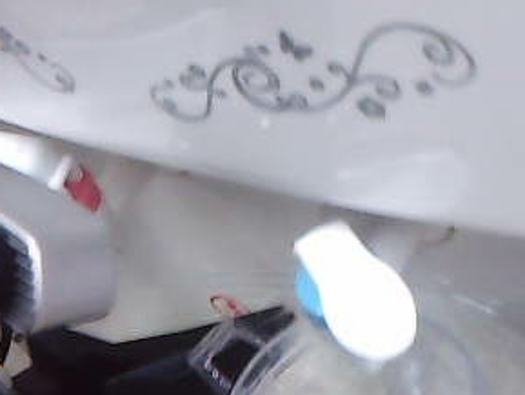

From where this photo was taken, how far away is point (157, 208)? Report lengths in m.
0.354 m
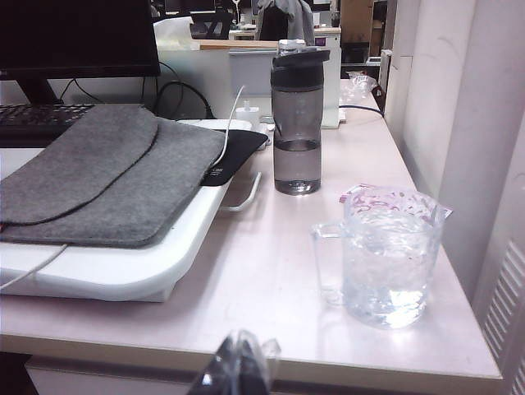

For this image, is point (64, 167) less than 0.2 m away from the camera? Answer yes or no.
no
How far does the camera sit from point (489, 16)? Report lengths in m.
0.430 m
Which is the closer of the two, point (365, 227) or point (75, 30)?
point (365, 227)
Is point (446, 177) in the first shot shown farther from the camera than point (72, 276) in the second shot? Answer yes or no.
no
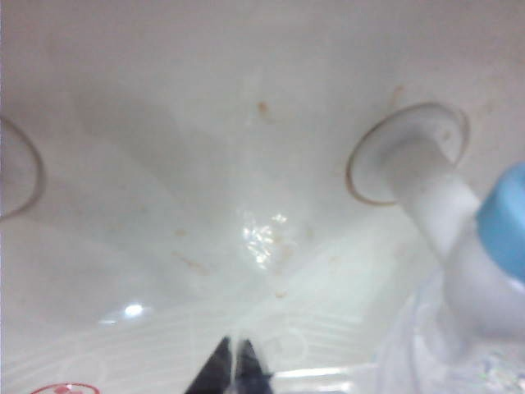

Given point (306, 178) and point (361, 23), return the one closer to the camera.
point (361, 23)
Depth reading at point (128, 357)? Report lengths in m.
0.139 m
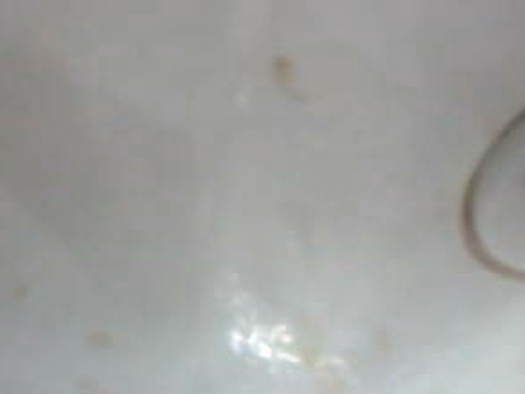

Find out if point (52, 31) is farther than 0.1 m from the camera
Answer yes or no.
no
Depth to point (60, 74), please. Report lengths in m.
0.077 m
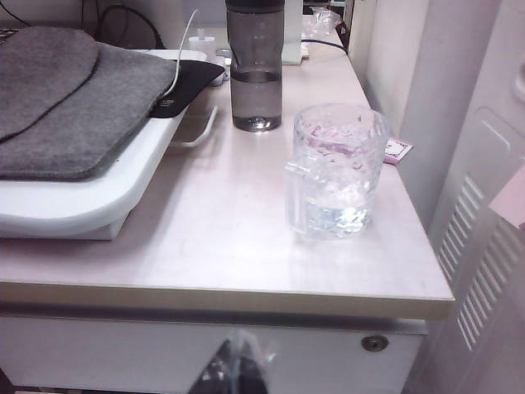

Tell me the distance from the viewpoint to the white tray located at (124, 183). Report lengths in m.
0.301 m
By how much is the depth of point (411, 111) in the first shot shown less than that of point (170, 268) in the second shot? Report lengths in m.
0.147 m
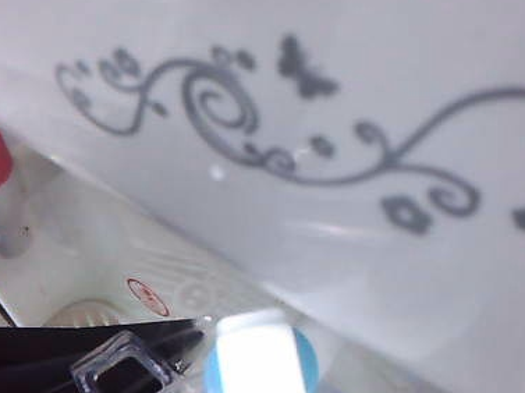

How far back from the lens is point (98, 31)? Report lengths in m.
0.084 m
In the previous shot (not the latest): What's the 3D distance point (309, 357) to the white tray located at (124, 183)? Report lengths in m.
0.226 m
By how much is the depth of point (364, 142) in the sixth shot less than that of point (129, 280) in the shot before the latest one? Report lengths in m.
0.228 m
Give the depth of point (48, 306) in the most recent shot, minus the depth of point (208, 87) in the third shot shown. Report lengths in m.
0.267 m
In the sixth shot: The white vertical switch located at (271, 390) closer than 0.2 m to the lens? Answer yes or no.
yes
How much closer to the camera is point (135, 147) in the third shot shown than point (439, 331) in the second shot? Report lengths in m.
0.228 m
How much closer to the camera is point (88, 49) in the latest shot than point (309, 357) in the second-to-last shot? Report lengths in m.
0.259 m
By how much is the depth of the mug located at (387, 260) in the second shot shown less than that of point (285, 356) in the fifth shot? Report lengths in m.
0.069 m
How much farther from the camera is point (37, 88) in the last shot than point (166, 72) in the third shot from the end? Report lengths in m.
0.026 m
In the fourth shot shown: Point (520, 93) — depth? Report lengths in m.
0.090 m
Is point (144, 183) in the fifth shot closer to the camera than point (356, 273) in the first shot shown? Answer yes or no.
no
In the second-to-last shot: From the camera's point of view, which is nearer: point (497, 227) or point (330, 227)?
point (330, 227)
